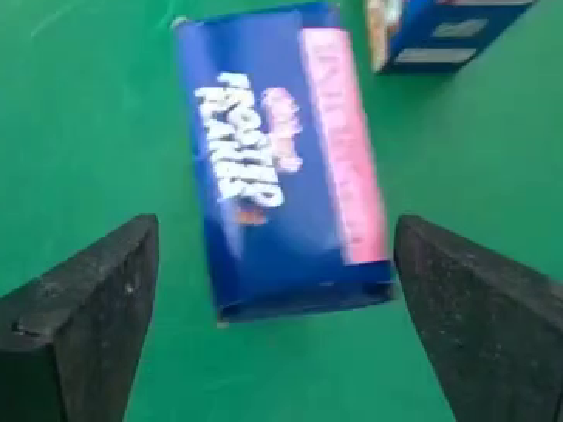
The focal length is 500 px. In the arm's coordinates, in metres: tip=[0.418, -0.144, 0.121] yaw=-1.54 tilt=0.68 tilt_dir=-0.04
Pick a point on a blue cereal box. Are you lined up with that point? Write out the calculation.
Blue cereal box: pixel (283, 159)
Spot straight below the gripper: (279, 235)
Error right in the picture ≈ 0.000 m
Error up in the picture ≈ 0.016 m
Picture right, in the arm's axes = (cos(yaw), sin(yaw)) = (cos(-1.54), sin(-1.54)) = (0.031, -1.000)
Picture up, in the arm's axes = (-sin(yaw), cos(yaw)) = (1.000, 0.031)
Move = error right × picture right + error up × picture up = 0.000 × (0.031, -1.000) + 0.016 × (1.000, 0.031) = (0.016, 0.000) m
Goal = tip + move = (0.418, -0.144) + (0.016, 0.000) = (0.434, -0.144) m
Distance to move = √(0.016² + 0.000²) = 0.016 m
Lined up (within 0.02 m)? 0.016 < 0.02, so yes
